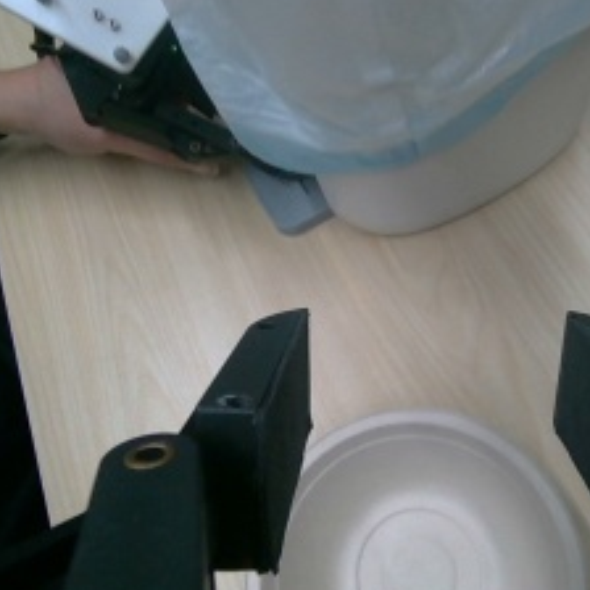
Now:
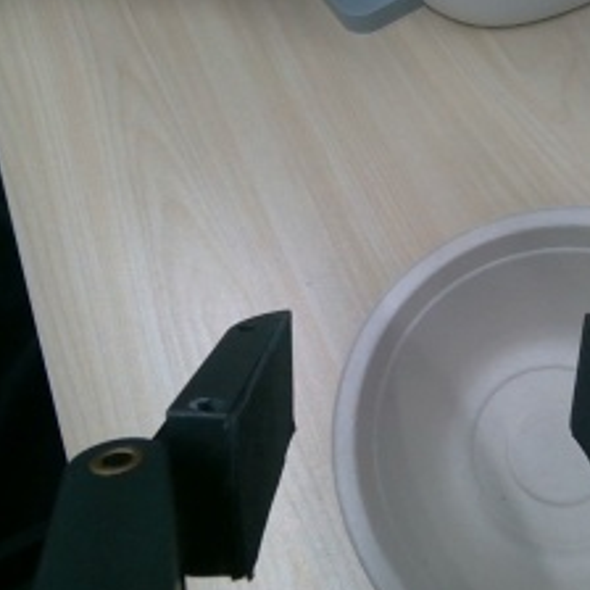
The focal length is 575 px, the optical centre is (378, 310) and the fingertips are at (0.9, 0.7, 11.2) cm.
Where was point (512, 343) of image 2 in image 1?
[389, 491]
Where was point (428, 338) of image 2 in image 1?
[328, 489]
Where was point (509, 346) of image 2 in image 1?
[387, 493]
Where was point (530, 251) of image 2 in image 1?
[410, 429]
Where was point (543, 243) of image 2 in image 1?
[419, 422]
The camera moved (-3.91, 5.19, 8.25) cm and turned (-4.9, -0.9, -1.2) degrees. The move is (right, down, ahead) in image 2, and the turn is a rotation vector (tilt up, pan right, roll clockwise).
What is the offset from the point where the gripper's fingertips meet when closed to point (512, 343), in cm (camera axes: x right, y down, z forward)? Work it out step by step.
Match in image 1: (389, 491)
Lens distortion: small
Without the rotation = (389, 491) rotated by (4.9, 0.9, 1.2) degrees = (394, 439)
Parallax in x = 394 - 512 = -118 px
Pixels from centre = 394 - 378 = 16 px
Depth = (focal length × move right - pixels from centre × move ahead) / parallax = (575 × (-3.91) - 16 × 8.25) / (-118) = (-2248.25 - 132) / (-118) = -2380.25 / (-118) = 20.2 cm
Right of the camera = (x - centre x) × depth / focal length = (512 - 378) × 20.2 / 575 = 4.7 cm
Down from the camera = (y - centre y) × depth / focal length = (343 - 310) × 20.2 / 575 = 1.2 cm
From the fingertips = (right, down, depth) - fingertips = (4.7, 1.2, 20.2) - (0.9, 0.7, 11.2) = (3.8, 0.5, 9.0) cm
Would the fingertips close on that exact spot? no
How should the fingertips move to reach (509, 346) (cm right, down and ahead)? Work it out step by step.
Match in image 1: (387, 493)
Lens distortion: small
Without the rotation = (387, 493) rotated by (4.9, 0.9, 1.2) degrees = (392, 440)
Parallax in x = 392 - 509 = -117 px
Pixels from centre = 392 - 378 = 14 px
Depth = (focal length × move right - pixels from centre × move ahead) / parallax = (575 × (-3.91) - 14 × 8.25) / (-117) = (-2248.25 - 115.5) / (-117) = -2363.75 / (-117) = 20.2 cm
Right of the camera = (x - centre x) × depth / focal length = (509 - 378) × 20.2 / 575 = 4.6 cm
Down from the camera = (y - centre y) × depth / focal length = (346 - 310) × 20.2 / 575 = 1.3 cm
From the fingertips = (right, down, depth) - fingertips = (4.6, 1.3, 20.2) - (0.9, 0.7, 11.2) = (3.7, 0.6, 9.0) cm
Would the fingertips close on that exact spot? no
